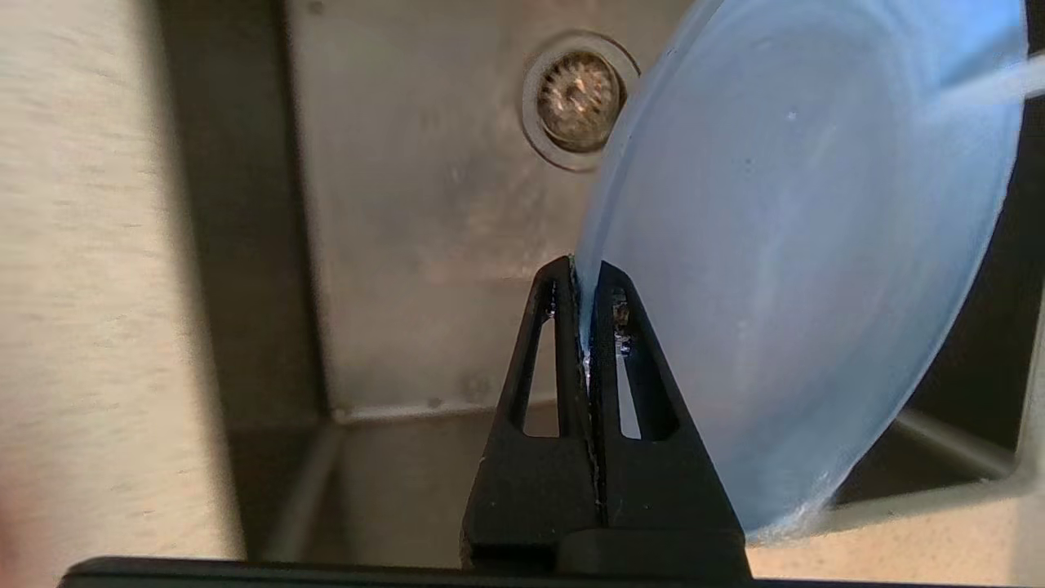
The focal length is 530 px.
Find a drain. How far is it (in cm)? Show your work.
Pixel: (582, 74)
Edges: (543, 156), (600, 35)
Span in the image = sqrt((600 - 543)^2 + (156 - 35)^2) = 134 px
True span: about 11.3 cm
Distance from the camera = focal length * true span / span in the image = 530 * 11.3 / 134 = 44.7 cm
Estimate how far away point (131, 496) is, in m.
0.246
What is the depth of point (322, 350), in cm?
45.3
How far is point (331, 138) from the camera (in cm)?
42.9
